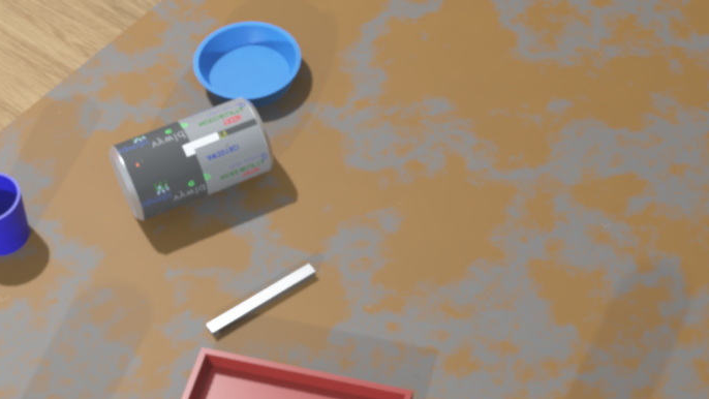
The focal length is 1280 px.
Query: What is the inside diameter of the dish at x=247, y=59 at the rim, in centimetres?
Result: Approx. 8.8cm
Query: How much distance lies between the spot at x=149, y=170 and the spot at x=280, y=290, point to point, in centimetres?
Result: Approx. 14.3cm
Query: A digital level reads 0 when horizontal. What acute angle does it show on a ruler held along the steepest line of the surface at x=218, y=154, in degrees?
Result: Approx. 49 degrees
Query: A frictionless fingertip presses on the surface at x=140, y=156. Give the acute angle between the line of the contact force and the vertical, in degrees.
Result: Approx. 10 degrees
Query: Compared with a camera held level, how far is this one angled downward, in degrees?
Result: Approx. 52 degrees
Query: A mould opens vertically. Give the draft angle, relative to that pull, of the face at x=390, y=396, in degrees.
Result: Approx. 2 degrees
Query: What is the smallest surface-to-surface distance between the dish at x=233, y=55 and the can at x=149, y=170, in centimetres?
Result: Approx. 2.2cm
